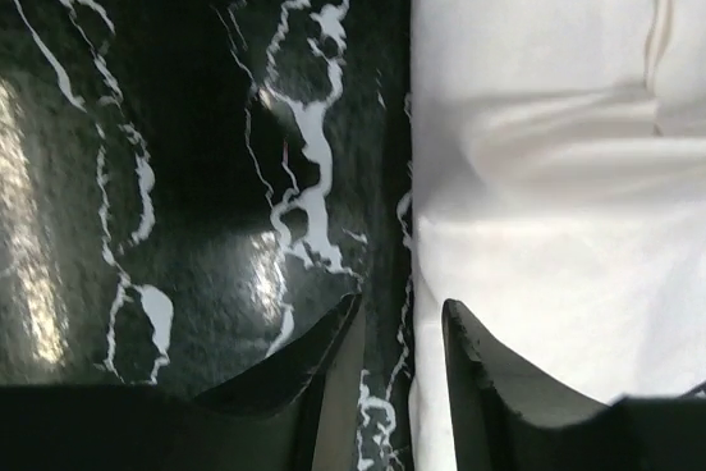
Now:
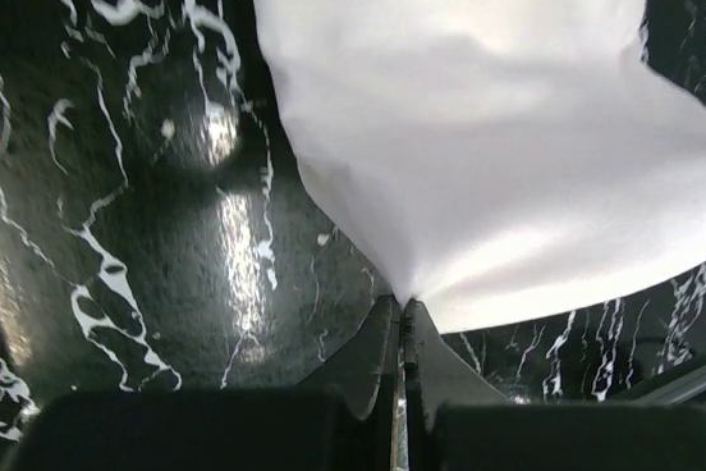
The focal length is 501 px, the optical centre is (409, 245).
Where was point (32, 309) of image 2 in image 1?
out of view
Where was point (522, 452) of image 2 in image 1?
on the gripper
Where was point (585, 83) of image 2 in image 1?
hidden
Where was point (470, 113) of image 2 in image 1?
hidden
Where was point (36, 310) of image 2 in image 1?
out of view
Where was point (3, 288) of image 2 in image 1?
out of view
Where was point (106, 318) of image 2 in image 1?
out of view
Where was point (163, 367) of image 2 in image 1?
out of view
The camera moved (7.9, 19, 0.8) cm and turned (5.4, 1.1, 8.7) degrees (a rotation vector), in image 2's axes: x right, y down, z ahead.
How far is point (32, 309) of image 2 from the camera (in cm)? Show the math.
In image 1: out of view, so can't triangulate
Depth ≈ 20.6 cm
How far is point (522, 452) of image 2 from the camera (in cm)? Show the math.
In image 1: it moves with the camera, so can't triangulate
Depth ≈ 3.2 cm
